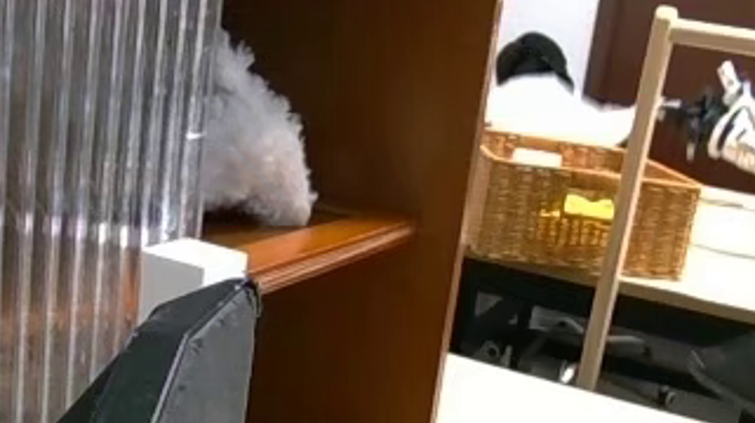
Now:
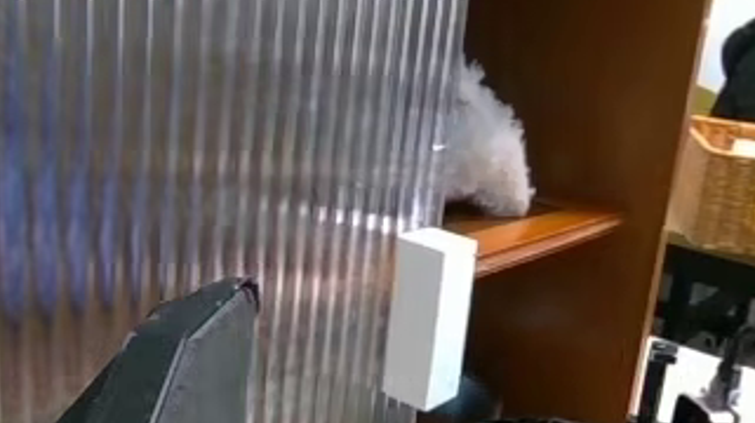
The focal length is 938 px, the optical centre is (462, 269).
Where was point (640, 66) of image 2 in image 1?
[424, 64]
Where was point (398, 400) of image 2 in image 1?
out of view
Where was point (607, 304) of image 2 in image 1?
[398, 316]
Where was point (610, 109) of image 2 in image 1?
[393, 109]
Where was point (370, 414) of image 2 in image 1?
out of view
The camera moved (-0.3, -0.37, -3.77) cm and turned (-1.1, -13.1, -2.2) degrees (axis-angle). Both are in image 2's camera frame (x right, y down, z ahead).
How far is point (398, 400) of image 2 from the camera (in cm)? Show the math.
Same point in image 1: out of view, so can't triangulate
Depth by eye: about 31.8 cm
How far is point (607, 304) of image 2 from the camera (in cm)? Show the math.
Same point in image 1: (398, 316)
Lens distortion: small
Corrected for the turn = (398, 316) rotated by (1.1, 13.1, 2.2) degrees = (612, 300)
Disparity in x = 612 - 607 = 5 px, too small to triangulate
Depth by eye: about 54.9 cm
